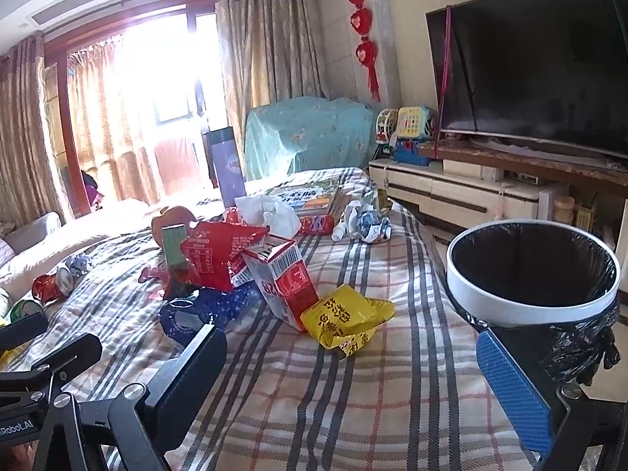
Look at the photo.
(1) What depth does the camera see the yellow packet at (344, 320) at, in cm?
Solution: From where the picture was taken, the yellow packet at (344, 320) is about 22.4 centimetres away.
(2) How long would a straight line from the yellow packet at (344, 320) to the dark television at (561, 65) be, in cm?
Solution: The real-world distance between the yellow packet at (344, 320) and the dark television at (561, 65) is approximately 129.3 centimetres.
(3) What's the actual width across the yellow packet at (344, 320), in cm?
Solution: Width-wise, the yellow packet at (344, 320) comes in at 5.0 centimetres.
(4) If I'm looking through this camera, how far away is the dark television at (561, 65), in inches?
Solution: Relative to the camera, the dark television at (561, 65) sits at a depth of 32.4 inches.
